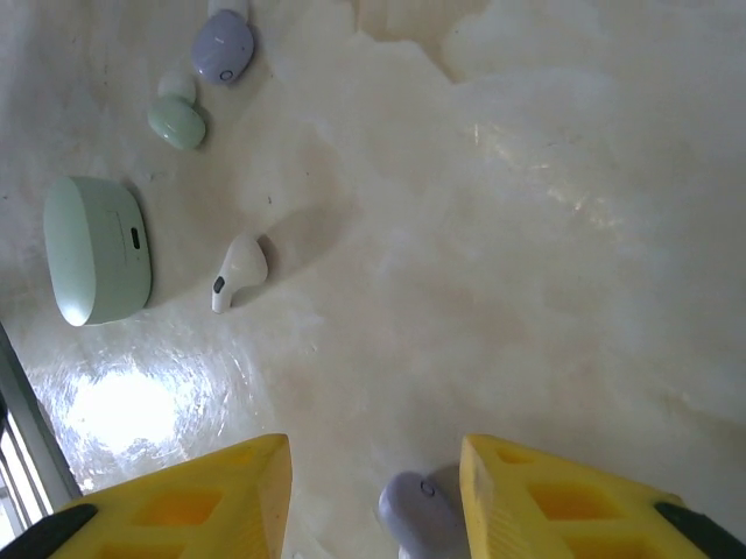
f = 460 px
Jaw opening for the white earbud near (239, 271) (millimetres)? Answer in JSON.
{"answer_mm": 13}
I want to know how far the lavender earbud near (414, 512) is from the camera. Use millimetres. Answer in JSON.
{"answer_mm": 110}
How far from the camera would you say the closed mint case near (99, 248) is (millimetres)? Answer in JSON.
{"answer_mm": 167}
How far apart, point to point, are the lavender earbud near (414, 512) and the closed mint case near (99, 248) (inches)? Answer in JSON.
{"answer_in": 5.6}
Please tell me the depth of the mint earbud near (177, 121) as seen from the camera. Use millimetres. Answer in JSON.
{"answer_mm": 152}
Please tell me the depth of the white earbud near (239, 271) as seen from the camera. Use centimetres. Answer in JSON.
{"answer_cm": 13.9}
